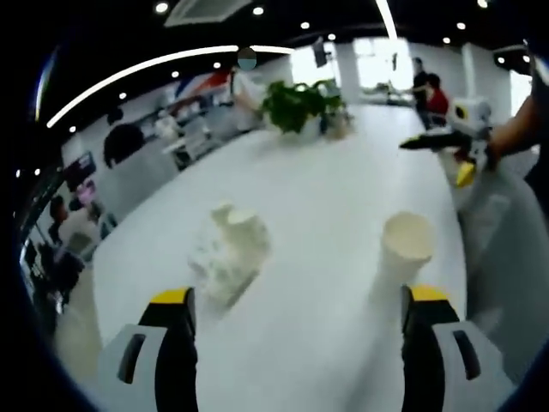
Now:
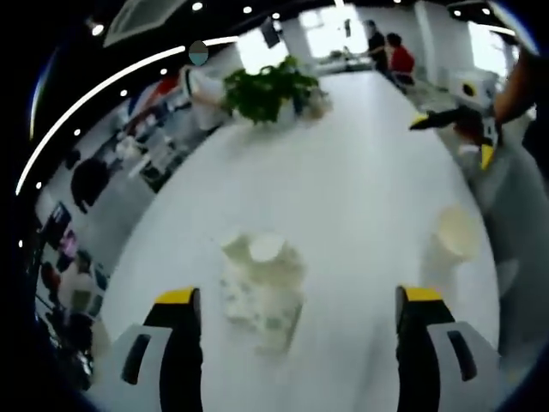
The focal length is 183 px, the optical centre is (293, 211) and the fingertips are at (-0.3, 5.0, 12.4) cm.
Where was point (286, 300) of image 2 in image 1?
[240, 261]
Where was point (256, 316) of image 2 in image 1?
[210, 264]
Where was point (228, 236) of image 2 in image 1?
[218, 204]
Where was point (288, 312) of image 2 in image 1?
[238, 271]
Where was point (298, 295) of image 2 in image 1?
[256, 267]
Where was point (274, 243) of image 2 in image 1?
[248, 213]
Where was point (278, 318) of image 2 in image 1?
[227, 271]
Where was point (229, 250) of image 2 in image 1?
[214, 214]
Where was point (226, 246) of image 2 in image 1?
[213, 211]
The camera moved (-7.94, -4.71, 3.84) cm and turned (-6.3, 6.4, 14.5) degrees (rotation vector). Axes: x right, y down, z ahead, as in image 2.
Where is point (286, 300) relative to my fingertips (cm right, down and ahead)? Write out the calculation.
Match in image 1: (240, 261)
Lens distortion: small
With the camera's turn undone = (240, 261) rotated by (6.3, -6.4, -14.5) degrees = (231, 256)
Shift in x = 231 - 286 = -55 px
Pixels from centre = 231 - 293 = -62 px
Depth = (focal length * move right - pixels from centre * move ahead) / shift = (183 * (-7.94) - (-62) * 3.84) / (-55) = (-1453.02 - (-238.08)) / (-55) = -1214.94 / (-55) = 22.1 cm
Right of the camera: about -0.9 cm
Down from the camera: about 11.8 cm
From the fingertips = (right, down, depth) - fingertips = (-0.9, 11.8, 22.1) - (-0.3, 5.0, 12.4) = (-0.6, 6.8, 9.7) cm
Between the fingers? no
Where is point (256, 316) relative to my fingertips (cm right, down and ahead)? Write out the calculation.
Match in image 1: (210, 264)
Lens distortion: significant, but it mostly cancels in the depth
With the camera's turn undone = (210, 264) rotated by (6.3, -6.4, -14.5) degrees = (202, 267)
Shift in x = 202 - 256 = -54 px
Pixels from centre = 202 - 293 = -91 px
Depth = (focal length * move right - pixels from centre * move ahead) / shift = (183 * (-7.94) - (-91) * 3.84) / (-54) = (-1453.02 - (-349.44)) / (-54) = -1103.58 / (-54) = 20.4 cm
Right of the camera: about -4.8 cm
Down from the camera: about 13.5 cm
From the fingertips = (right, down, depth) - fingertips = (-4.8, 13.5, 20.4) - (-0.3, 5.0, 12.4) = (-4.5, 8.5, 8.0) cm
Between the fingers? no
